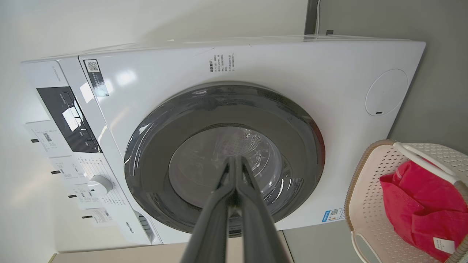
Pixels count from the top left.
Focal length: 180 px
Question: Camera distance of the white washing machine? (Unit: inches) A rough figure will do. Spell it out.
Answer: fourteen inches

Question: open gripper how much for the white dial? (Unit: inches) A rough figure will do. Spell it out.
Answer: two inches

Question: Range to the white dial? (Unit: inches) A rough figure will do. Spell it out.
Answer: nineteen inches

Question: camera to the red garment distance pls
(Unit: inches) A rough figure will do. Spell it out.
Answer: fourteen inches

